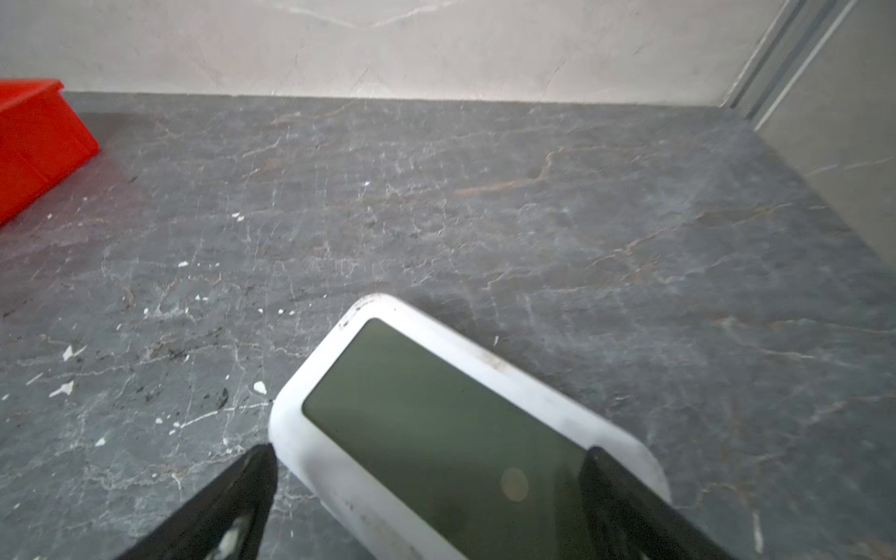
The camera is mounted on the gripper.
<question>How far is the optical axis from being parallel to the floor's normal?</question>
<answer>38°.</answer>
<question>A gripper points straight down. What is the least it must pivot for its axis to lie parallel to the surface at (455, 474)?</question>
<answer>90°.</answer>
